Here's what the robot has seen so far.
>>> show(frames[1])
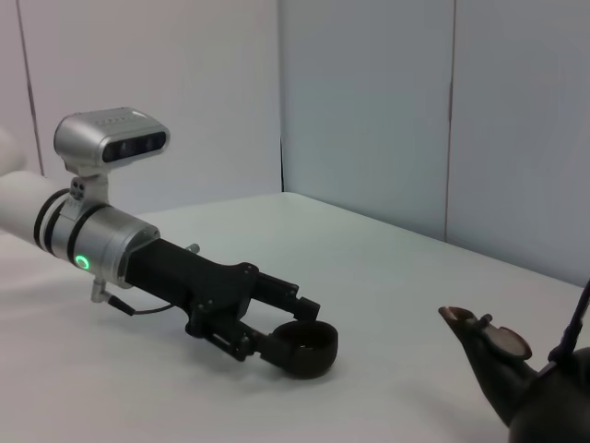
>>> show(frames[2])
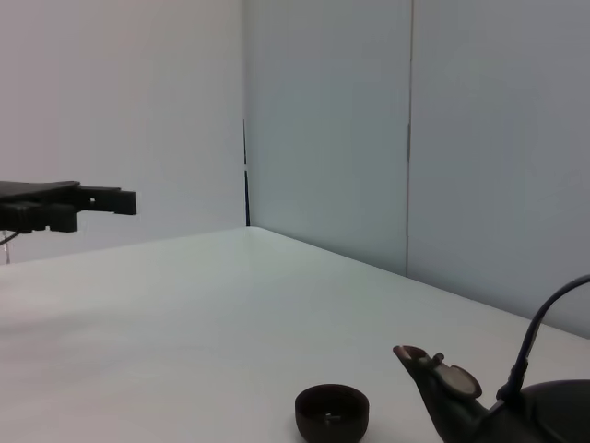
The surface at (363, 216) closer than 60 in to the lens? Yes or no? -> yes
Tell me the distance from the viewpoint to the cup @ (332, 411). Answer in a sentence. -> I'd say 15.9 in.
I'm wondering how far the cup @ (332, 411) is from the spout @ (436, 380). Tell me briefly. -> Approximately 6.4 in.
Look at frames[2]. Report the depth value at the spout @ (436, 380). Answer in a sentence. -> The spout @ (436, 380) sits about 10.1 in away.
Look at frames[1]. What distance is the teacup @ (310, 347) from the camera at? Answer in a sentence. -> I'd say 16.6 in.
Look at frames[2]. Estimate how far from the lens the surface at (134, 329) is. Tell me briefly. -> Looks like 22.5 in.
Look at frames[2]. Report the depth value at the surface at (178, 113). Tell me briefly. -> 35.9 in, roughly.
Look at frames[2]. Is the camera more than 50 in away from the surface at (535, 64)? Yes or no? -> no
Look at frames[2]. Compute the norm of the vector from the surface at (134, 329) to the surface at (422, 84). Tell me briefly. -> About 16.9 in.
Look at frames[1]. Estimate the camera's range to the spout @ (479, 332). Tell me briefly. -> Somewhere near 10.0 in.
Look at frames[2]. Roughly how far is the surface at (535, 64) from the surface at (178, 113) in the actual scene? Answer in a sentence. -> I'd say 22.0 in.
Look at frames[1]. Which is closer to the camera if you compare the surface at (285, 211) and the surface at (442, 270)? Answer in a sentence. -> The surface at (442, 270) is closest.
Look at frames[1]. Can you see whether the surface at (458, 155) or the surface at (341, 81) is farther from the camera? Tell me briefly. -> Looks like the surface at (341, 81).
